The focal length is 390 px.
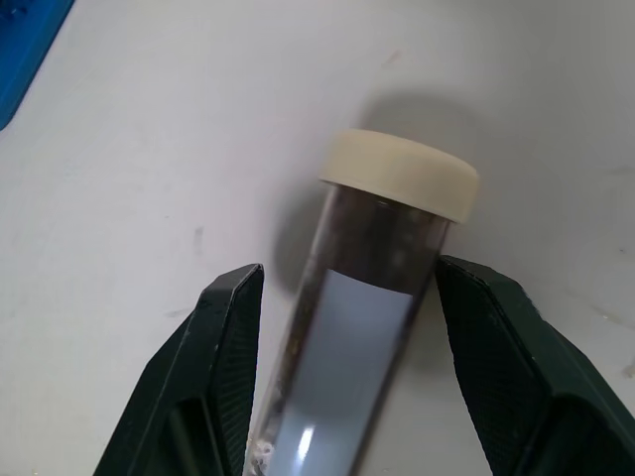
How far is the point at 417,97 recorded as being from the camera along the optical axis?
0.103 meters

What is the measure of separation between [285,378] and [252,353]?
10 millimetres

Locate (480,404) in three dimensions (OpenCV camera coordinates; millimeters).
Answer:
(33, 33, 77)

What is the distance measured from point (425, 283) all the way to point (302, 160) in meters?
0.049

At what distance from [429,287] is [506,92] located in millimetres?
53

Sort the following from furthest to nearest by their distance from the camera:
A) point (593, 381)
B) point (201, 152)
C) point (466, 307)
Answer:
point (201, 152) > point (466, 307) > point (593, 381)

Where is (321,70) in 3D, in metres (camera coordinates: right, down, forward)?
(0.003, -0.047, 0.110)

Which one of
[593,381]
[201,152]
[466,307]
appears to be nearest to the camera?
[593,381]

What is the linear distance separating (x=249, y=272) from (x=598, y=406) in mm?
70

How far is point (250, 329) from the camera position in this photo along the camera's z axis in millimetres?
90

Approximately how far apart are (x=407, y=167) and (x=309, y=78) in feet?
0.158

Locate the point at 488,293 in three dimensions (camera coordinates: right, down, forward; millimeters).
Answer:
(35, 11, 77)

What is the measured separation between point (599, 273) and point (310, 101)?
0.085m

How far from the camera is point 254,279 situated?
95 mm

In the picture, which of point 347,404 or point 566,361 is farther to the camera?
point 347,404

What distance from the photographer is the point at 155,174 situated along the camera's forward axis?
12.5 cm

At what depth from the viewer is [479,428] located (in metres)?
0.077

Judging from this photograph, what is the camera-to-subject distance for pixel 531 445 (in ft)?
0.202

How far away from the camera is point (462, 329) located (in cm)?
8.6

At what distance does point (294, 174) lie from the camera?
113 millimetres

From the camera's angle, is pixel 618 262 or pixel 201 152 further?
pixel 201 152

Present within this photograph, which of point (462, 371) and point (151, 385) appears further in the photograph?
point (462, 371)

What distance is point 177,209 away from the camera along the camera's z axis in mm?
123
